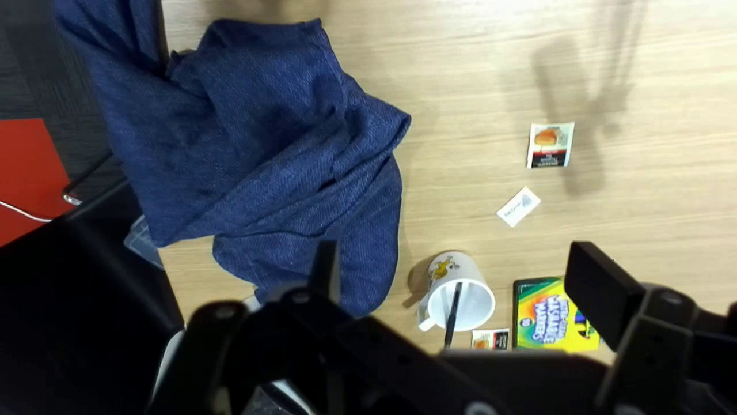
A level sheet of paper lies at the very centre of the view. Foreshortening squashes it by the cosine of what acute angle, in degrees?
approximately 29 degrees
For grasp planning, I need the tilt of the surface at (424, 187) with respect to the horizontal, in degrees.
approximately 0 degrees
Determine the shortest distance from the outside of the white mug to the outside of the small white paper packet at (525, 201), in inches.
approximately 3 inches
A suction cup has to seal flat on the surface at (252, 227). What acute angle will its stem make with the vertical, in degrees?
approximately 27 degrees
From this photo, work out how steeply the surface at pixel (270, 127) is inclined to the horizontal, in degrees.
approximately 6 degrees
